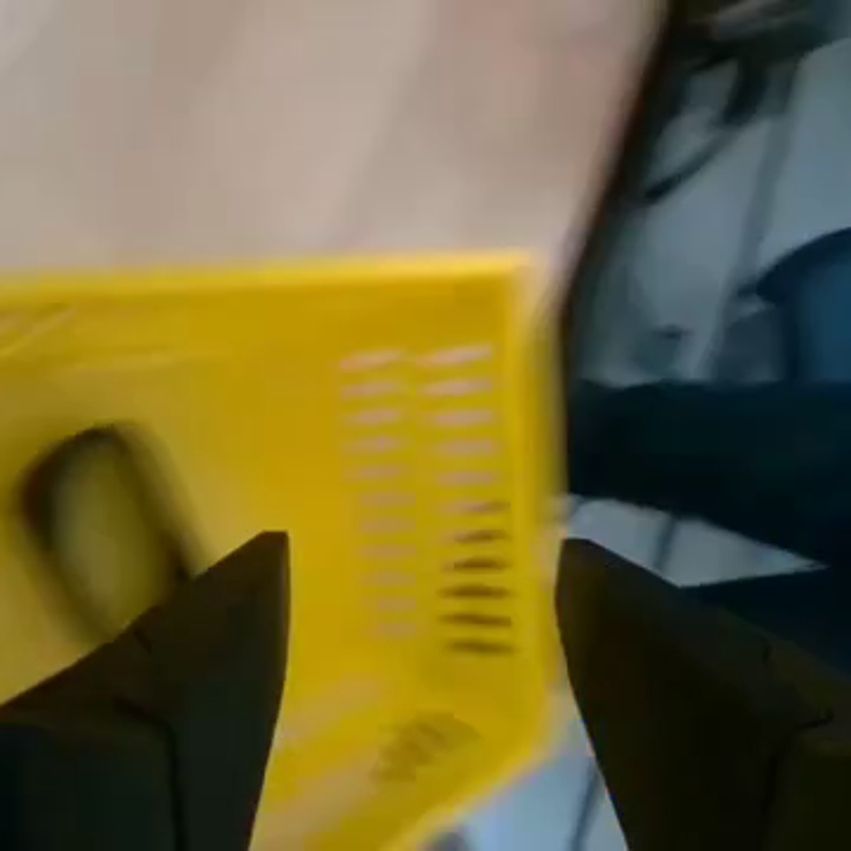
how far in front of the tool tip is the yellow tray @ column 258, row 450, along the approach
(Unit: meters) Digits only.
0.073
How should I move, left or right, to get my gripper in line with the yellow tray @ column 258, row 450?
left
